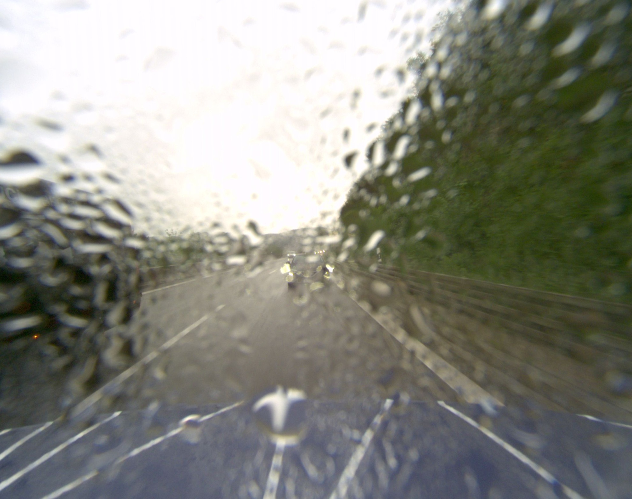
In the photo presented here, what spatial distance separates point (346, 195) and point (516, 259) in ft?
240

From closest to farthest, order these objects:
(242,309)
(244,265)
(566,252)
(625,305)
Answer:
(625,305)
(566,252)
(242,309)
(244,265)

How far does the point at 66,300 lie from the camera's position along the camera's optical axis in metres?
3.58

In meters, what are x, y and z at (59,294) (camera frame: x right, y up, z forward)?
(-3.37, -0.59, 3.52)

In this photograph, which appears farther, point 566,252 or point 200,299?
point 200,299

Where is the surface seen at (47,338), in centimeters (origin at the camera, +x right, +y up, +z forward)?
(-327, -108, 324)

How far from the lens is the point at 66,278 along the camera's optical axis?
365cm

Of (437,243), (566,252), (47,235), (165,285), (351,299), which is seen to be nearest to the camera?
(47,235)

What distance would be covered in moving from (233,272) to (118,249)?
18192mm

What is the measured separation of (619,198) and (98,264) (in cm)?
890

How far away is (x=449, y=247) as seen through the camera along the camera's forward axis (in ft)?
31.4

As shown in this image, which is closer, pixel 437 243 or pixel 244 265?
pixel 437 243

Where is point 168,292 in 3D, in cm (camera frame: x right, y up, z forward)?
(-645, -189, 1208)

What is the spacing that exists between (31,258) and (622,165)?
32.1 ft

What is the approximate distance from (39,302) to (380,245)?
52.2ft

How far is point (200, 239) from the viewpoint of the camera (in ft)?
127

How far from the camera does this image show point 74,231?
3947 millimetres

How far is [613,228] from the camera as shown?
15.4 ft

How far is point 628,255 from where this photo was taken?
443 centimetres

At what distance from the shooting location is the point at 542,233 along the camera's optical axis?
6.76 metres

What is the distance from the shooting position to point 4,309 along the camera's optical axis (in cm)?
279

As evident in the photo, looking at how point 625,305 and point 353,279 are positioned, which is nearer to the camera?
point 625,305

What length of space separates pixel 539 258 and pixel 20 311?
895cm
